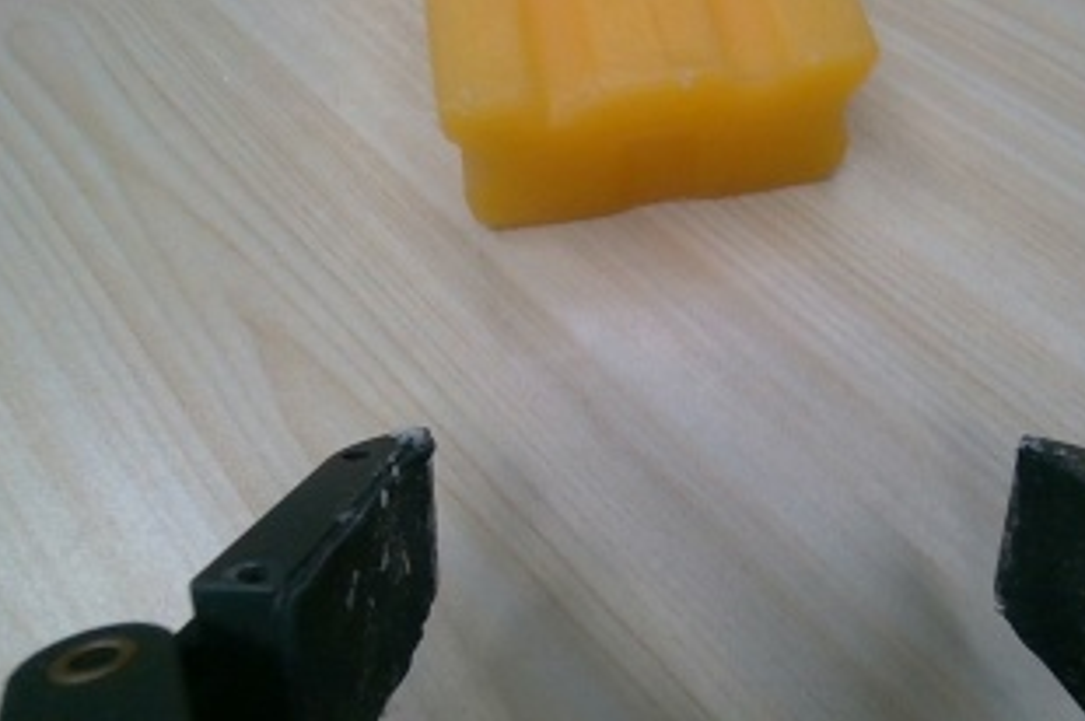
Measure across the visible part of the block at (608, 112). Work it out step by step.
True size: about 6.8 cm
Opposite edges: (439, 112), (845, 112)
Apparent size = 845 - 439 = 406 px
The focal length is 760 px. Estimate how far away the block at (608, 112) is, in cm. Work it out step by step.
Distance = focal length * true size / apparent size = 760 * 6.8 / 406 = 12.7 cm
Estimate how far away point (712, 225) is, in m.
0.146
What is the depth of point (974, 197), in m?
0.148
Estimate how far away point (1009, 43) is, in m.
0.164
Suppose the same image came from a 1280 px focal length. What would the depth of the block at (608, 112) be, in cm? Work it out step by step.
Distance = focal length * true size / apparent size = 1280 * 6.8 / 406 = 21.4 cm
